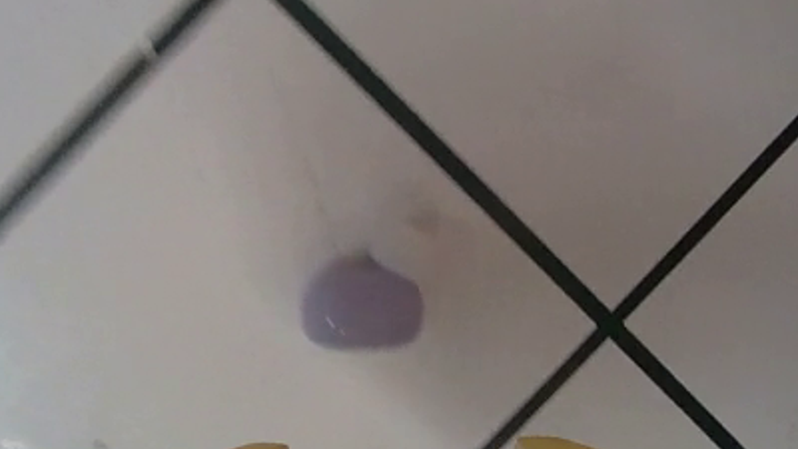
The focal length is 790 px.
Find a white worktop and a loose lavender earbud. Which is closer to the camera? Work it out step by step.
White worktop: pixel (50, 4), depth ≈ 12.3 cm
Loose lavender earbud: pixel (364, 300), depth ≈ 14.6 cm
Compare the depths: 12.3 < 14.6
Closer to the camera: white worktop
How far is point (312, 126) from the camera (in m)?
0.137
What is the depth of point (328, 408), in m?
0.149
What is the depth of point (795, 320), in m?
0.171
